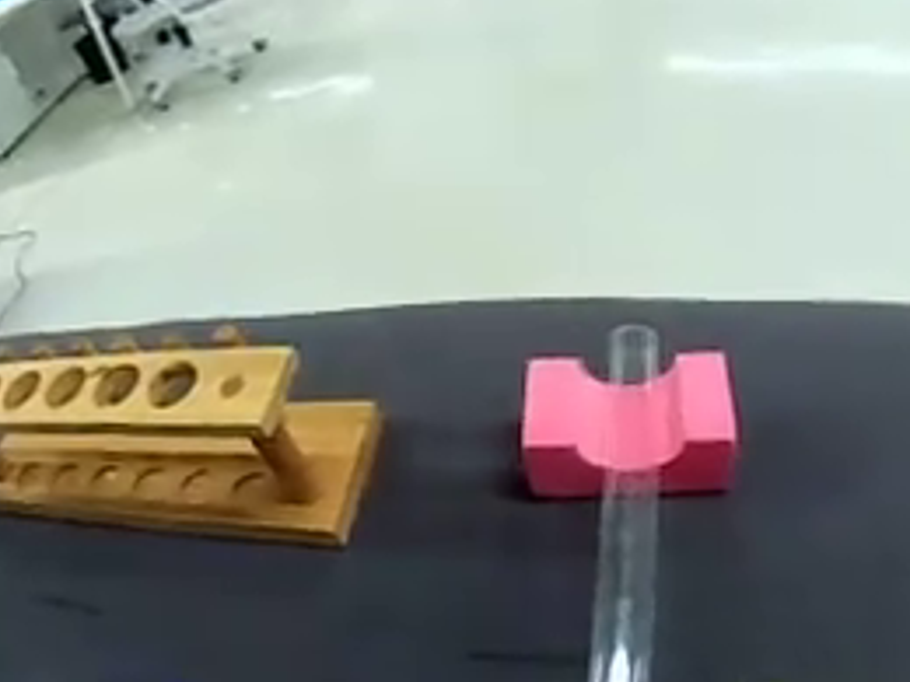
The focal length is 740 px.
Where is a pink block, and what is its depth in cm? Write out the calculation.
Position in the image: (589, 424)
Edge pixels: (522, 429), (735, 423)
Apparent span = sqrt((735 - 522)^2 + (429 - 423)^2) = 213 px
True span ≈ 8.0 cm
Distance = focal length * true span / apparent span = 740 * 8.0 / 213 = 27.8 cm
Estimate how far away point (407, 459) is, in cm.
32.4
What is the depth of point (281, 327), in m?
0.39
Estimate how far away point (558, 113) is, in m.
1.99
